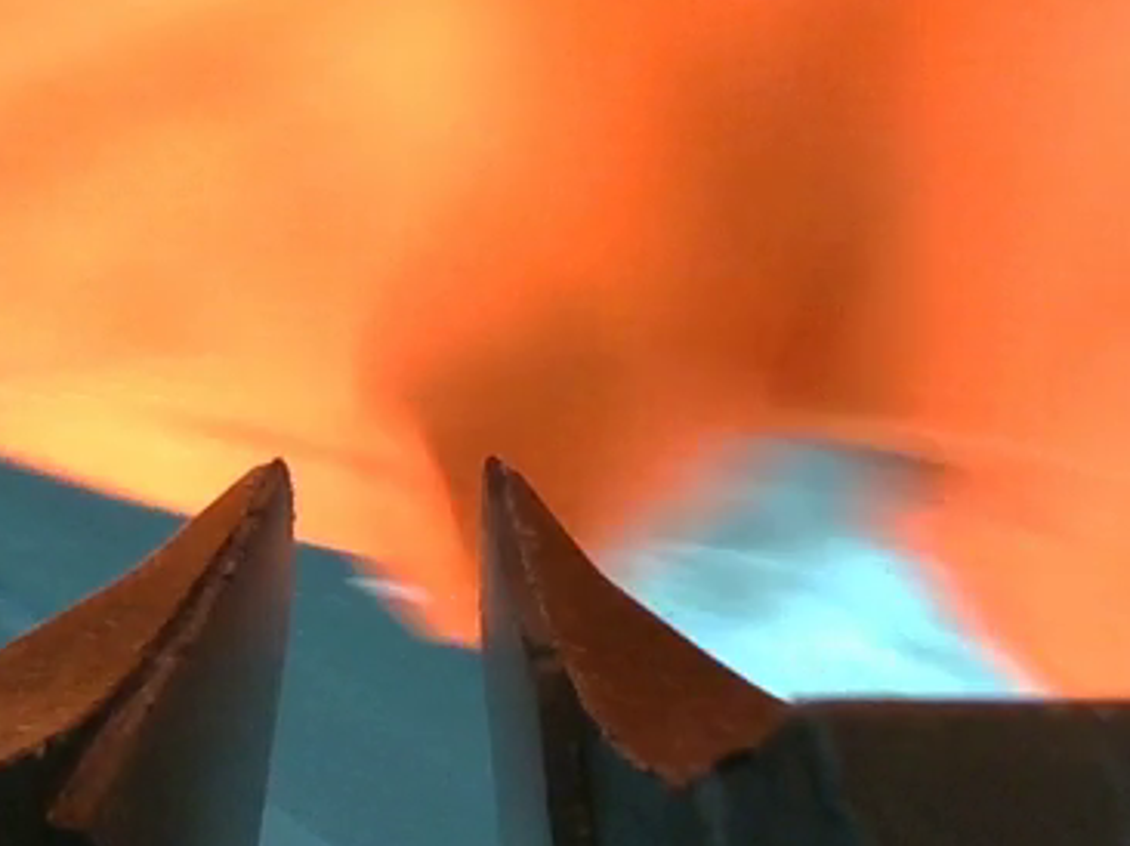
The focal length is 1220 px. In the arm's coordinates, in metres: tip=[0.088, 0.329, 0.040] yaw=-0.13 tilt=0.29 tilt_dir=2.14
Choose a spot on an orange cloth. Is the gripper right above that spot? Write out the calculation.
Orange cloth: at (591, 44)
Going straight down, the gripper lands at: (424, 368)
Error right in the image ≈ 0.020 m
Error up in the image ≈ 0.050 m
Image right, in the arm's axes = (cos(yaw), sin(yaw)) = (cos(-0.13), sin(-0.13)) = (0.992, -0.130)
Image up, in the arm's axes = (-sin(yaw), cos(yaw)) = (0.130, 0.992)
Move = error right * image right + error up * image up = 0.020 * (0.992, -0.130) + 0.050 * (0.130, 0.992) = (0.026, 0.047) m
Target = tip + move = (0.088, 0.329) + (0.026, 0.047) = (0.114, 0.376) m
Length of the move = sqrt(0.026^2 + 0.047^2) = 0.054 m
Lined up (within 0.02 m)? 0.054 >= 0.02, so no
